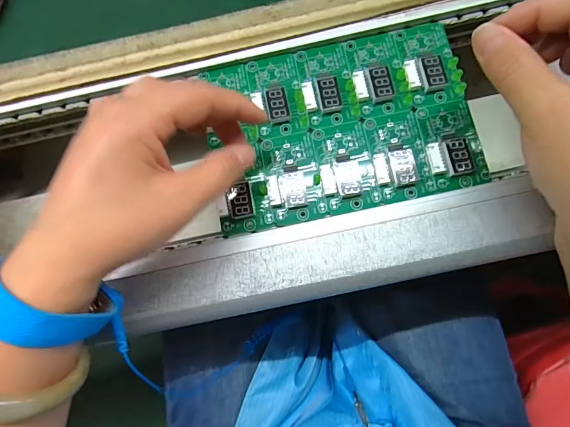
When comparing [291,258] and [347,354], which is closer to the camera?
[291,258]

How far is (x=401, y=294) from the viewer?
387mm

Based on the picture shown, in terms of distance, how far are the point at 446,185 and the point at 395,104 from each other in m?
0.067

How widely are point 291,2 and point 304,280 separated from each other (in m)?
0.196

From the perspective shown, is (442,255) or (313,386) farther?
(313,386)

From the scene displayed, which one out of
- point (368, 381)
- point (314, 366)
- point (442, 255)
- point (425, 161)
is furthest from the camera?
point (314, 366)

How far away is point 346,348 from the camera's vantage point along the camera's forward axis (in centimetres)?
41.0

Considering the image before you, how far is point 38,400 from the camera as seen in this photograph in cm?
17.2

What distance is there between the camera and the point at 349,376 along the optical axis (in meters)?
0.387

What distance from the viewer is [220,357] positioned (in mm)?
380

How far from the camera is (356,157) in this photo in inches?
9.94

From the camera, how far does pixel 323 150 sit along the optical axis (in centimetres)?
25.6

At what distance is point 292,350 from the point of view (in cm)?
41.1

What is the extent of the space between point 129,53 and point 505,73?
0.241 m

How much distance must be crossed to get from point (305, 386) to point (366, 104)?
29.3 cm

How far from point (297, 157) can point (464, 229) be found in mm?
117

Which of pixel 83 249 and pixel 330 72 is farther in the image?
pixel 330 72

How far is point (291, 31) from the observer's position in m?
0.265

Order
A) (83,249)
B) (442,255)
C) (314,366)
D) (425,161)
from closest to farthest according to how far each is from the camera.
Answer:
(83,249) < (442,255) < (425,161) < (314,366)

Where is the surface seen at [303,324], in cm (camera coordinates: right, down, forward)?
(2.2, 13.5, 45.0)

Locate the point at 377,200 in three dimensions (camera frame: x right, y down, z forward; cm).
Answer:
(6.2, -0.8, 24.6)

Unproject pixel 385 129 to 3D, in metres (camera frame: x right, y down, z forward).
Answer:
(0.070, -0.058, 0.257)

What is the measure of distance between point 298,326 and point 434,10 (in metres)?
0.346
